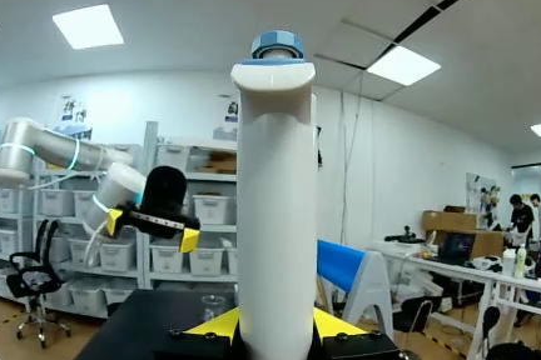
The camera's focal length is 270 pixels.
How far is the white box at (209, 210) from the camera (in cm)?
217.7
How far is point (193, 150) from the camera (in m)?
2.285
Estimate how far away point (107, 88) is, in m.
2.278
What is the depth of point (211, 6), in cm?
153.6
